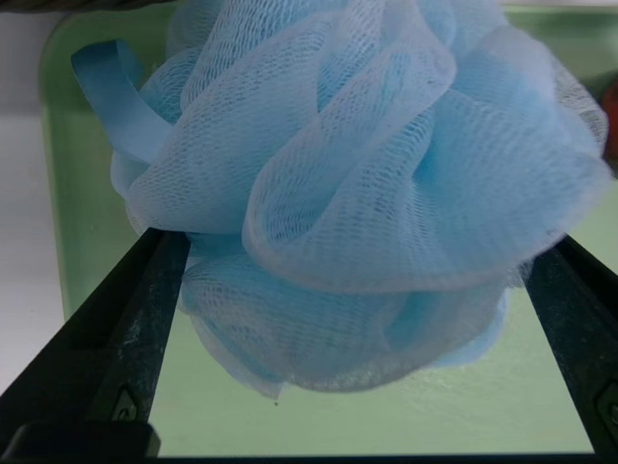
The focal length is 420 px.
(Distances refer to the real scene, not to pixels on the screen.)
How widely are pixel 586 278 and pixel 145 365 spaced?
9.4cm

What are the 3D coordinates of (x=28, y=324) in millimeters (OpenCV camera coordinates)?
(-133, 44, 196)

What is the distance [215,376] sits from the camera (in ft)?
0.67

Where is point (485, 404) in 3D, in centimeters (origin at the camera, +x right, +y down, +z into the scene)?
(9.3, 9.1, 21.8)

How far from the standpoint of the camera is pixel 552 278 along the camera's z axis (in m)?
0.10

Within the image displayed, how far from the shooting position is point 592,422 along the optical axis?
3.32 inches

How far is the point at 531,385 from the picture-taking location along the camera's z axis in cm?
21.8

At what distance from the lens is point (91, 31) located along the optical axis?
0.569 ft

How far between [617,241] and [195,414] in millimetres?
230

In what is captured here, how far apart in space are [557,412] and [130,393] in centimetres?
23.0

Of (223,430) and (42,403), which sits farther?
(223,430)

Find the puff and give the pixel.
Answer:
[353, 194]

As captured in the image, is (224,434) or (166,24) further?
(224,434)

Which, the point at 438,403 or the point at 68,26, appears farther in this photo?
the point at 438,403

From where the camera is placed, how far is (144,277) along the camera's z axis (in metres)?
0.09

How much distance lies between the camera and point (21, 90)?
18.1cm

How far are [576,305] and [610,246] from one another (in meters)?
0.16

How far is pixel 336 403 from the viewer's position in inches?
8.31
